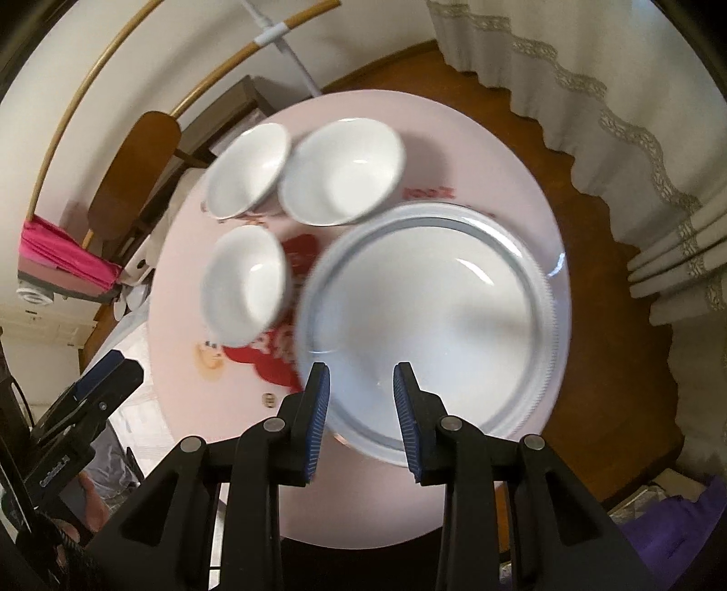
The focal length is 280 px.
Query: Answer this for the image: pixel x=227, y=423 closer to the camera than pixel x=580, y=182? Return JSON.
Result: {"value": true}
Query: Can you see whether pixel x=510, y=462 or pixel x=382, y=441 is farther from the camera? Return JSON.
Result: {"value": "pixel x=382, y=441"}
Query: which of pixel x=351, y=187 and pixel x=590, y=275 does the camera see from farther away
Return JSON.
Result: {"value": "pixel x=590, y=275"}
Query: What's the distance to pixel x=503, y=115 from the camera position? (in centimetres) No need to be exact. Return JSON.
Result: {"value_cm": 88}
Query: dist pixel x=351, y=187 to pixel x=382, y=441? (in centimetres) No need to be exact. Return JSON.
Result: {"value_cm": 23}
